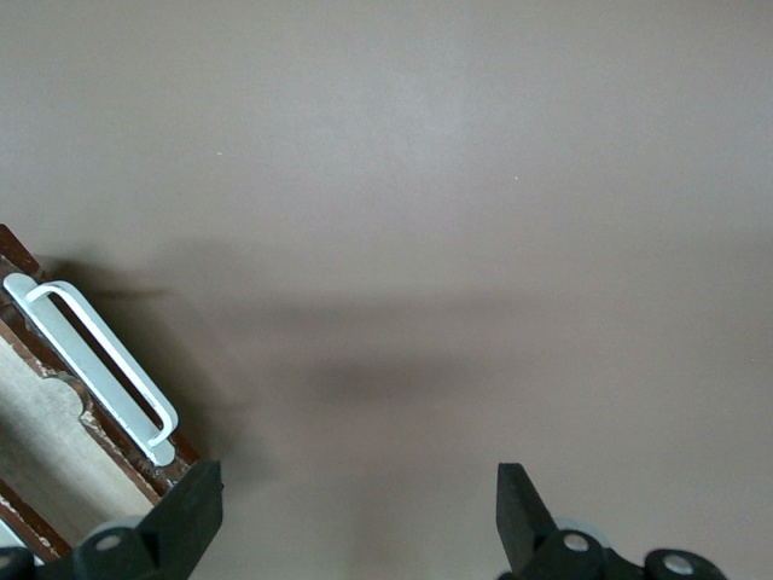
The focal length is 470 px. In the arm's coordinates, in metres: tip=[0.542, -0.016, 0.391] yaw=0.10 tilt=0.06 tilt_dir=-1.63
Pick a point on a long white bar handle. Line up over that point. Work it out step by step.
Long white bar handle: at (25, 290)
Going straight down, the gripper lands at: (380, 264)
Offset right in the picture ~ -0.299 m
Offset up in the picture ~ 0.006 m, after correcting for the viewing angle (in raw pixels, the point is below the landing spot)
Picture right, in the arm's axes = (cos(yaw), sin(yaw)) = (cos(0.10), sin(0.10)) = (0.995, 0.100)
Picture up, in the arm's axes = (-sin(yaw), cos(yaw)) = (-0.100, 0.995)
Move = offset right * picture right + offset up * picture up = -0.299 * (0.995, 0.100) + 0.006 * (-0.100, 0.995) = (-0.298, -0.024) m
Target = tip + move = (0.542, -0.016) + (-0.298, -0.024) = (0.244, -0.040) m
Distance to move = sqrt((-0.298)**2 + (-0.024)**2) = 0.299 m
Already lined up (within 0.02 m)? 0.299 >= 0.02, so no
